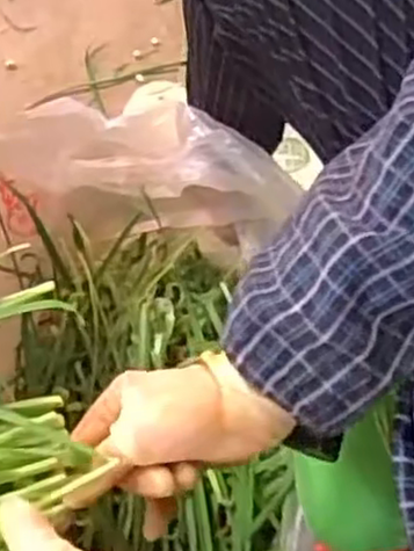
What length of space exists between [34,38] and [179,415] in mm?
745

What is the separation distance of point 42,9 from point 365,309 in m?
0.802

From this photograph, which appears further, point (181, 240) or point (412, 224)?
point (181, 240)

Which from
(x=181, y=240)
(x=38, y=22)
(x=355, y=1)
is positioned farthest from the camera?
(x=38, y=22)

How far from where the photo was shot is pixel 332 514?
576 mm

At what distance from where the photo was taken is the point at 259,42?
0.533 metres

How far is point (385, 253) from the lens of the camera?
39.9cm

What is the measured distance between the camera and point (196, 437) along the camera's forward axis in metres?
0.440

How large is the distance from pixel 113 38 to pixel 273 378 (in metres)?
0.728

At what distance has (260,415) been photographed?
43.2 cm

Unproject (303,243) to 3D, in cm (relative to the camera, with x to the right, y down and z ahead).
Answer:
(5.0, -1.8, 43.2)

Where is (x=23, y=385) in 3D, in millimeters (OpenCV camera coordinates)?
(-160, 96, 704)

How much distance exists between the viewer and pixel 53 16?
1051 mm

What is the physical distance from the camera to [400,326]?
1.389 ft

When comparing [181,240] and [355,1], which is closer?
[355,1]

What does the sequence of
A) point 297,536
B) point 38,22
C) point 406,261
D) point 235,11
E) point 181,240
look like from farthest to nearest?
1. point 38,22
2. point 181,240
3. point 297,536
4. point 235,11
5. point 406,261

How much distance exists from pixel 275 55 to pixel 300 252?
16.8cm

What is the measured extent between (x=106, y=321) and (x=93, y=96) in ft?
1.308

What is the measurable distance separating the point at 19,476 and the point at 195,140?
1.005 feet

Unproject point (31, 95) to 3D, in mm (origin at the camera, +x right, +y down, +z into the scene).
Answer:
(-221, -227, 991)

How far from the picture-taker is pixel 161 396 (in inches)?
17.41

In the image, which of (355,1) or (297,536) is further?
(297,536)

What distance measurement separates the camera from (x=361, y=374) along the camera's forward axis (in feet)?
1.371
